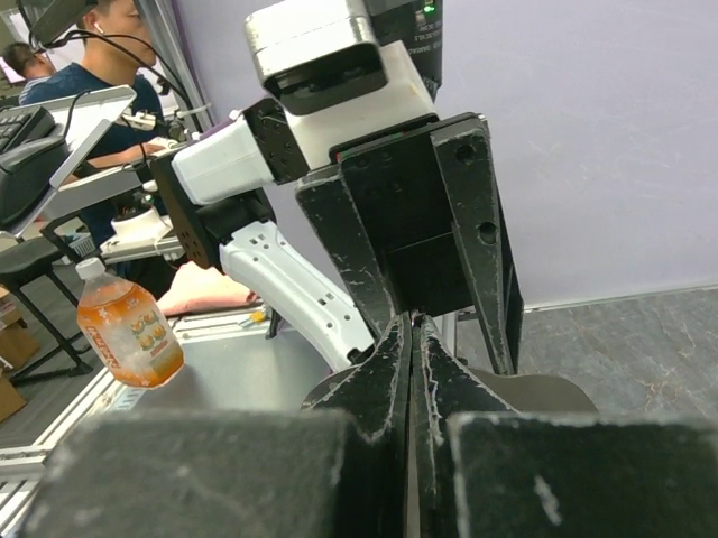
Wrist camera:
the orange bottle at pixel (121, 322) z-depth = 0.65 meters
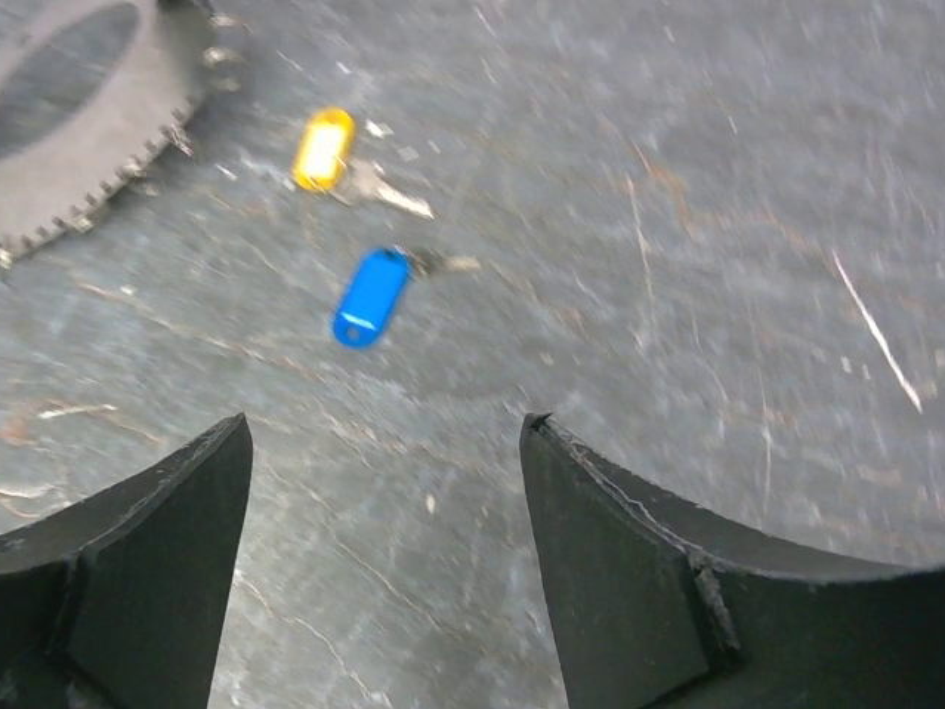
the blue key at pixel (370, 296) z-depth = 0.27 meters
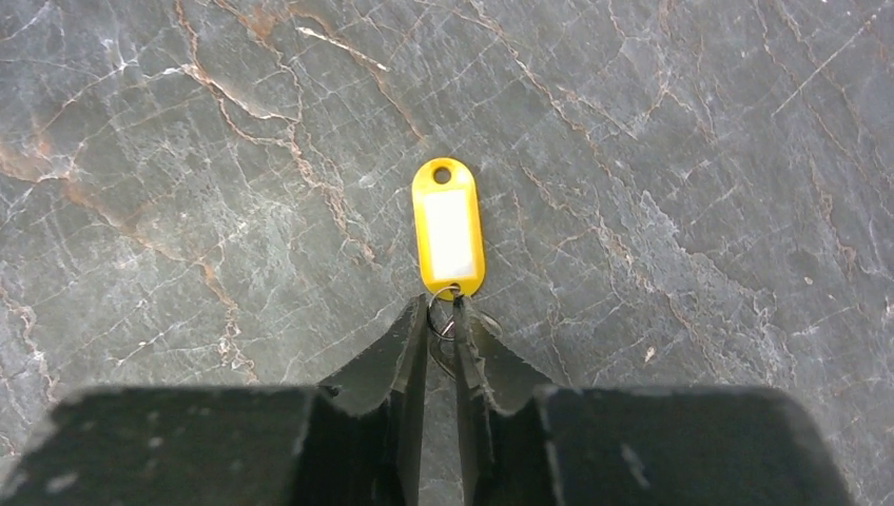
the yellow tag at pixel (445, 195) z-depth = 0.15 meters
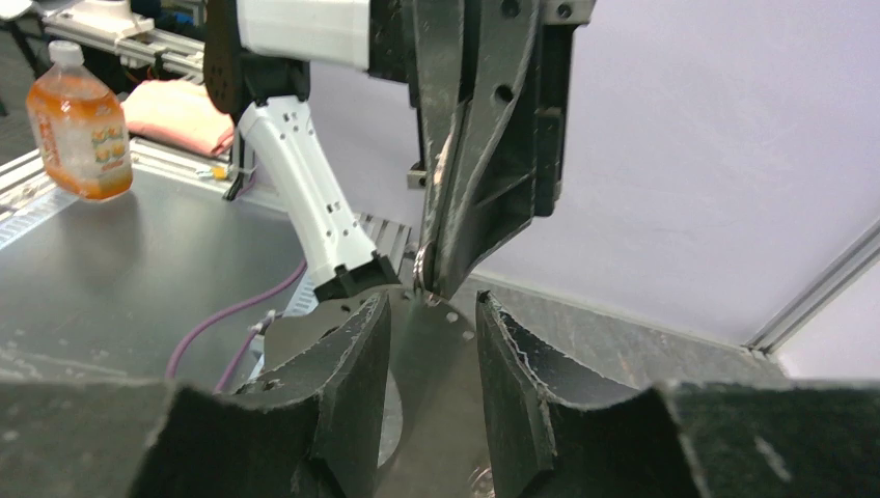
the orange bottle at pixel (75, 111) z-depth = 0.55 meters
